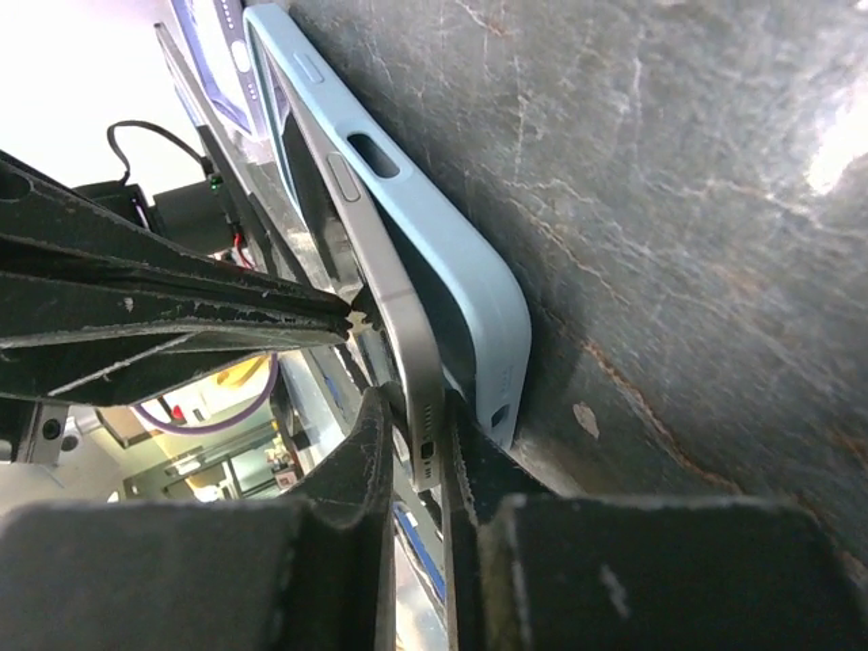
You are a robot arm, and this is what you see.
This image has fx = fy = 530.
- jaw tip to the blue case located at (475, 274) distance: 0.062 meters
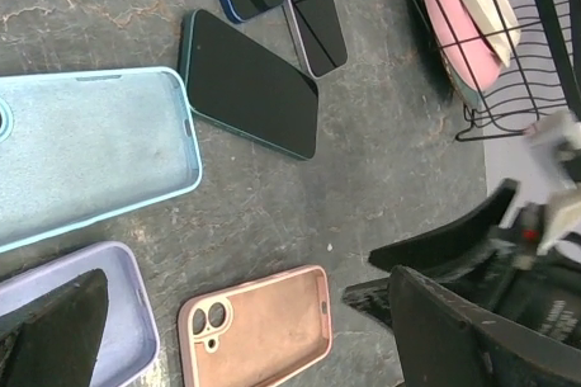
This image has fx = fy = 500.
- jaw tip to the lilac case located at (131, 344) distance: 0.151 meters
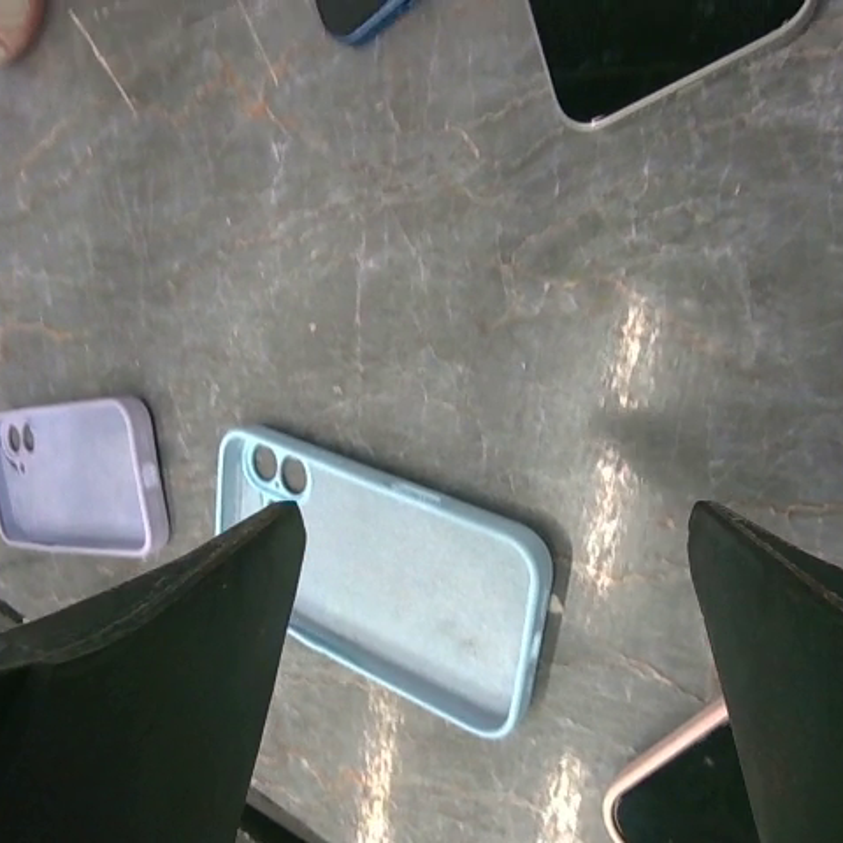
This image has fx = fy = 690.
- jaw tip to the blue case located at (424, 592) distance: 0.108 meters
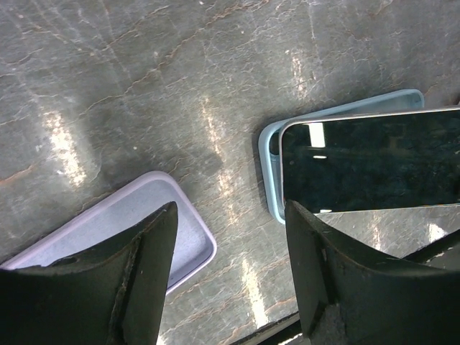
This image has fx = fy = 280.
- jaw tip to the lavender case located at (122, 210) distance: 0.068 meters
